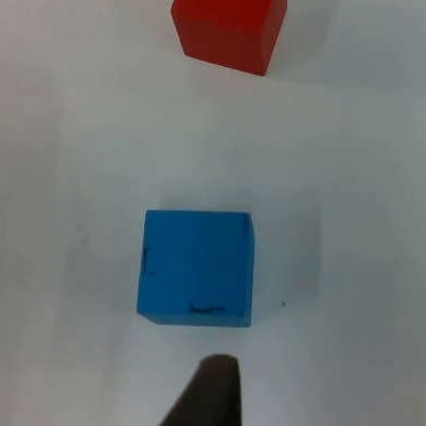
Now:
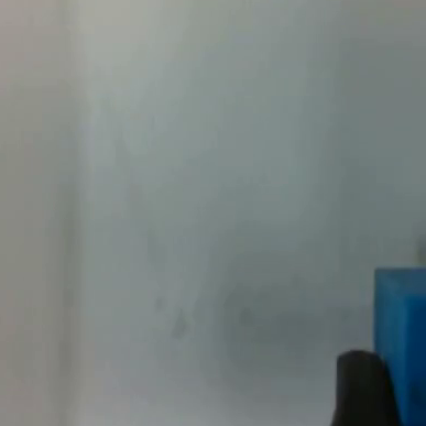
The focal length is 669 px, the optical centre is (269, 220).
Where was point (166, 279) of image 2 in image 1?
[82, 221]
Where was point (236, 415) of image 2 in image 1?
[106, 284]
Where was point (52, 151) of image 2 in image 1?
[39, 161]
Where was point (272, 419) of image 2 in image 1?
[122, 287]
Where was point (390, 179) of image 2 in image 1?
[188, 185]
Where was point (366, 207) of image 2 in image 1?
[176, 196]
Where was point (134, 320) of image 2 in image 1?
[65, 239]
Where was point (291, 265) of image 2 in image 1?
[140, 219]
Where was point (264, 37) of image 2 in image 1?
[140, 121]
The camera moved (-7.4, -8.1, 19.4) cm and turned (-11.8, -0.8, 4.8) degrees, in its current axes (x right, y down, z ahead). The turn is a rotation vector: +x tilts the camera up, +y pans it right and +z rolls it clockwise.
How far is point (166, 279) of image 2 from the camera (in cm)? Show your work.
In image 1: (82, 221)
Lens distortion: small
Corrected for the turn = (82, 221) rotated by (11.8, 0.8, -4.8) degrees = (84, 97)
Shift in y = 97 − 279 = -182 px
Pixels from centre = 97 − 220 = -123 px
Depth = (focal length × move down − pixels from centre × move ahead) / shift = (669 × (-8.1) − (-123) × 19.4) / (-182) = (-5418.9 − (-2386.2)) / (-182) = -3032.7 / (-182) = 16.7 cm
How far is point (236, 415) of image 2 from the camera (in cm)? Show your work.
In image 1: (106, 284)
Lens distortion: small
Corrected for the turn = (106, 284) rotated by (11.8, 0.8, -4.8) degrees = (116, 159)
Shift in y = 159 − 415 = -256 px
Pixels from centre = 159 − 220 = -61 px
Depth = (focal length × move down − pixels from centre × move ahead) / shift = (669 × (-8.1) − (-61) × 19.4) / (-256) = (-5418.9 − (-1183.4)) / (-256) = -4235.5 / (-256) = 16.5 cm
